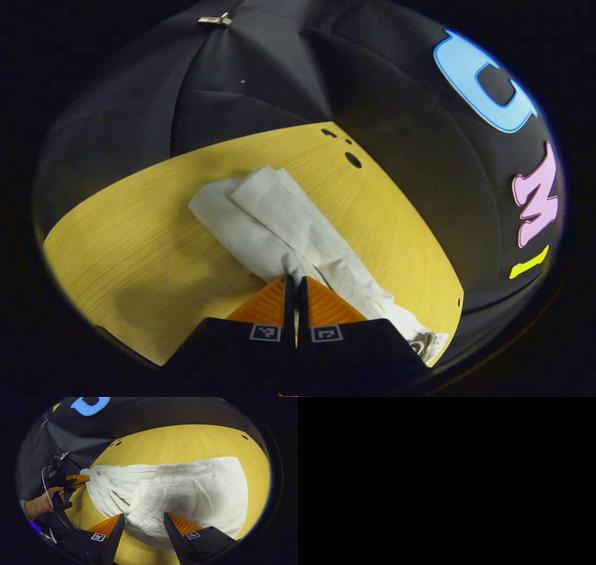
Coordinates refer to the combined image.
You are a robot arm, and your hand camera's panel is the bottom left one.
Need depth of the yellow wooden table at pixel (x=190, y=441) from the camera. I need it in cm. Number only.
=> 29
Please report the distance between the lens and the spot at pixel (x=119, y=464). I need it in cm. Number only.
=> 39
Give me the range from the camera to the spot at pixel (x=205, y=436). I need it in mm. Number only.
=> 282
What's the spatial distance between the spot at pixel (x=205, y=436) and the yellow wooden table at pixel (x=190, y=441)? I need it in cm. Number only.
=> 10
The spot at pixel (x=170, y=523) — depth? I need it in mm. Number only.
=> 113
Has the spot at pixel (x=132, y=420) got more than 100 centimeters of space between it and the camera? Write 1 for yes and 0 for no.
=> 0
